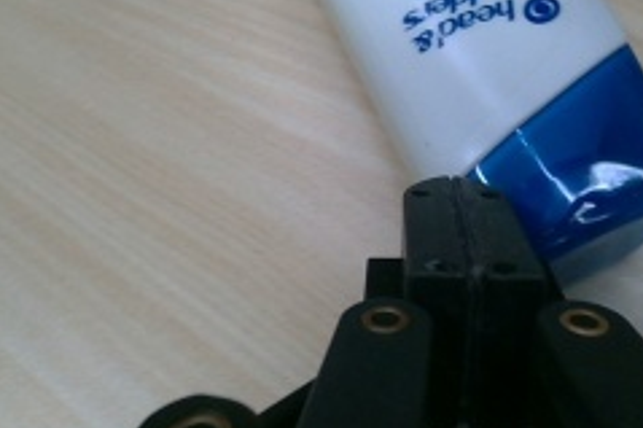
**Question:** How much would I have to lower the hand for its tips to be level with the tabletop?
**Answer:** 2.5 cm.

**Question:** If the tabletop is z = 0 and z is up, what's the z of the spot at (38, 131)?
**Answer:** 0.0 cm.

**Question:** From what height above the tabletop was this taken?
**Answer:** 12.9 cm.

